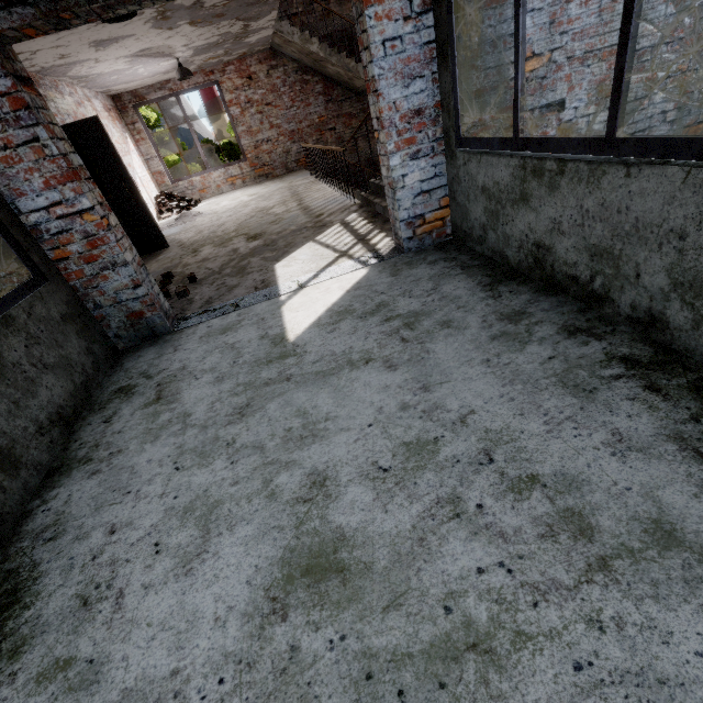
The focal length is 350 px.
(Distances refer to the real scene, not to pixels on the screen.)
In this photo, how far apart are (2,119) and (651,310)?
4120 millimetres

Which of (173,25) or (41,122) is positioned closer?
(41,122)

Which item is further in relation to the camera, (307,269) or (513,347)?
(307,269)

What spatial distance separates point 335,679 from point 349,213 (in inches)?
210

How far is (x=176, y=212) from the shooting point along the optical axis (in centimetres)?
1040

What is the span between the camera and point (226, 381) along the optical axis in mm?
2449

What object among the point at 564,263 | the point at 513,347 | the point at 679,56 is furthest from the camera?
the point at 679,56

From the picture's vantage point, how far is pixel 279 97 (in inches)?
431

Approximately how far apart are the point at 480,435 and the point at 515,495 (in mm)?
307

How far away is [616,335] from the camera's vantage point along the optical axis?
1.88 m

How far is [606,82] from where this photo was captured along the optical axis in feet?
10.4

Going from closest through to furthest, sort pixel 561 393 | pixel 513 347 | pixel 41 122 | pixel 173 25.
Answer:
pixel 561 393 → pixel 513 347 → pixel 41 122 → pixel 173 25

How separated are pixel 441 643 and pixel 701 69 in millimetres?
5186

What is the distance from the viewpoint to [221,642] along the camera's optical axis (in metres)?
1.17

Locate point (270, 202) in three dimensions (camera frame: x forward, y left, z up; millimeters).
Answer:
(8023, 1843, 3397)

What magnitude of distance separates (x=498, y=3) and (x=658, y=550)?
144 inches

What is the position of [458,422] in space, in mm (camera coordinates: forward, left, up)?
(1668, -508, -336)

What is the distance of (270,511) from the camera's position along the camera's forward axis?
153 cm

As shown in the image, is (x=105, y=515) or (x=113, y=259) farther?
(x=113, y=259)

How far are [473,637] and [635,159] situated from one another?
81.1 inches

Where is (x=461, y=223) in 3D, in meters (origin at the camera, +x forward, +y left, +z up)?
(3.29, -1.03, 1.20)

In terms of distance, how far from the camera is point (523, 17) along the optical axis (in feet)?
6.31

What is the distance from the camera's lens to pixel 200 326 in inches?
131
